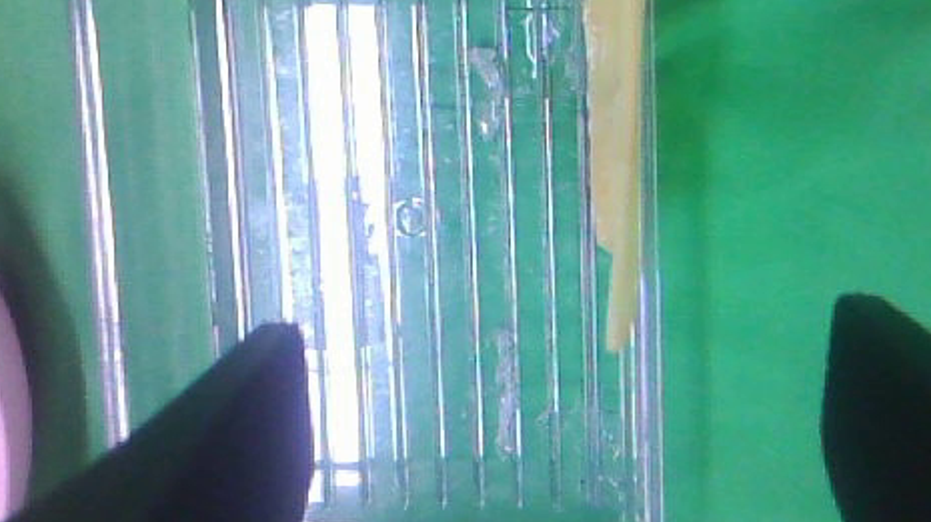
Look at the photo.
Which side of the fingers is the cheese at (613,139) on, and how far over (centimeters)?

Something like 2.1 cm to the right.

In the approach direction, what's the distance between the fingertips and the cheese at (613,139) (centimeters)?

Still 14.6 cm.

